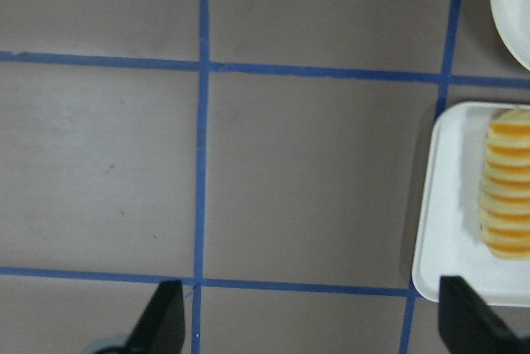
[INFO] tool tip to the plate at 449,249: 0.346 metres
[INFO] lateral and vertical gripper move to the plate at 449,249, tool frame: 0.171 metres right, 0.092 metres down
